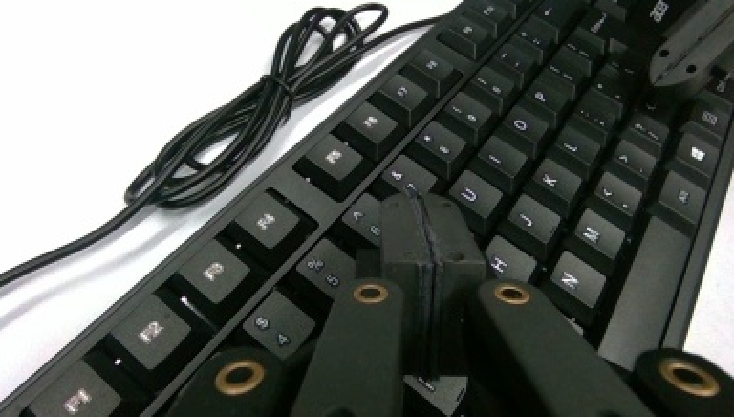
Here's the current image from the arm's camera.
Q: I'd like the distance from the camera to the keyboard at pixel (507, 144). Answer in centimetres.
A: ~14.0 cm
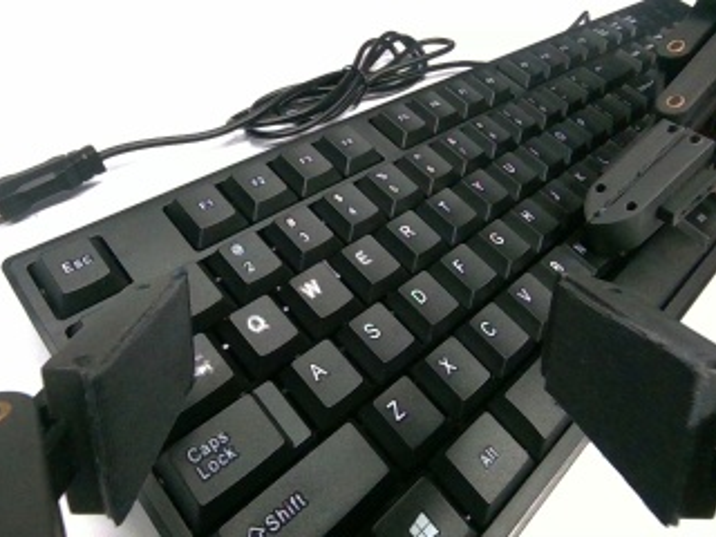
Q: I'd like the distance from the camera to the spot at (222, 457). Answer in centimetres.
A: ~10.1 cm
